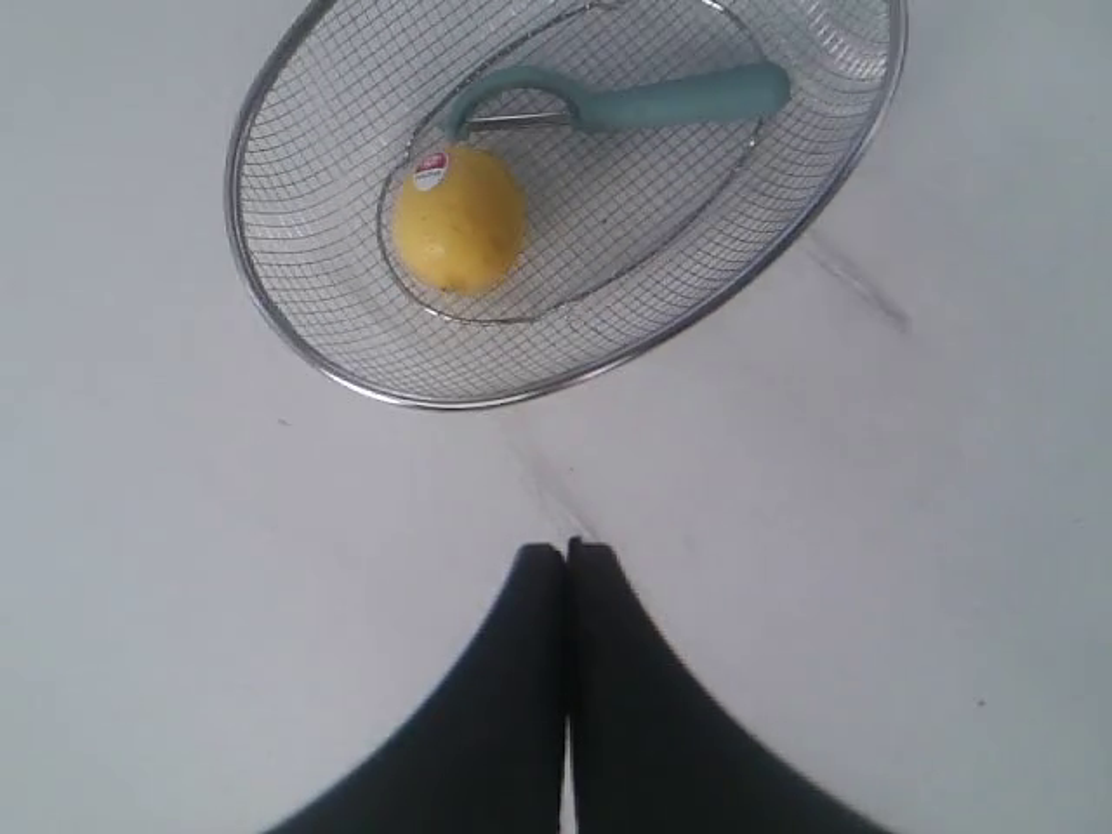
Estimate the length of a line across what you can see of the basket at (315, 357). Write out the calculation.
True size ≈ 25.5 cm
Edges: (225, 205), (824, 205)
Size in pixels = 824 - 225 = 599 px
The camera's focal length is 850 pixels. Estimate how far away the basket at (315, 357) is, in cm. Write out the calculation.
Depth = focal length × true size / size in pixels = 850 × 25.5 / 599 = 36.2 cm
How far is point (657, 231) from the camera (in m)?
0.42
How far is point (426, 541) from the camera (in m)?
0.40
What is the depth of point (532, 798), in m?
0.06
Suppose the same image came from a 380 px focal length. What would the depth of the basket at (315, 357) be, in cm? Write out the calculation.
Depth = focal length × true size / size in pixels = 380 × 25.5 / 599 = 16.2 cm
